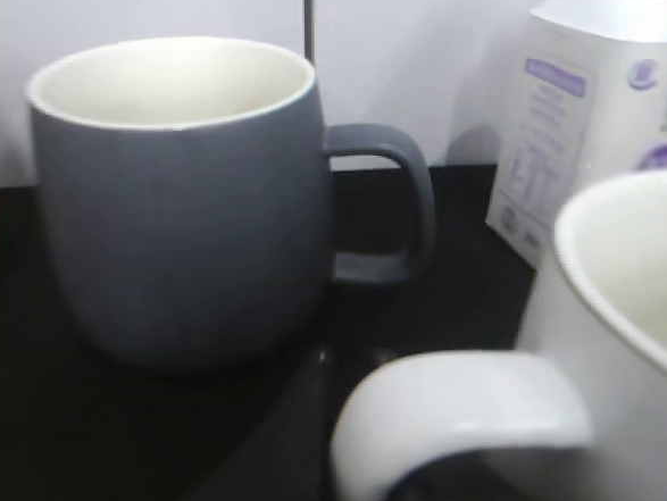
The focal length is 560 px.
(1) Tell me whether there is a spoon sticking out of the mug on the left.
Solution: No, no spoon is sticking out of the mug on the left.
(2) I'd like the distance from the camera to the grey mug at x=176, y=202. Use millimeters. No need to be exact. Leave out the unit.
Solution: 140
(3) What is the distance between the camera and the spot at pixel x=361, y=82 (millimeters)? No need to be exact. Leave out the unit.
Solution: 270
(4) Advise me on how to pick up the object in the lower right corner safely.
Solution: Grip it firmly by its handle and keep it upright in case there is liquid inside.
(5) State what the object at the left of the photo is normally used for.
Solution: Holding hot drinks
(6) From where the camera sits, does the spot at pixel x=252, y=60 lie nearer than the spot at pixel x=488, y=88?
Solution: yes
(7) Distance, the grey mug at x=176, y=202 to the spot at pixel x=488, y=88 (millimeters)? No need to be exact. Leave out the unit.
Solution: 196
